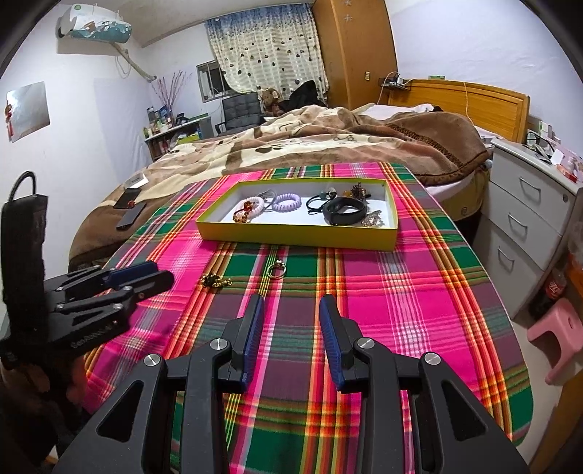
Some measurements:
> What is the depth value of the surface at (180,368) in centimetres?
Roughly 6.8 cm from the viewpoint.
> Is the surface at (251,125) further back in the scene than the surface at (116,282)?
Yes
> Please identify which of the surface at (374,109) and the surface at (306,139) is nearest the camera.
The surface at (306,139) is closer.
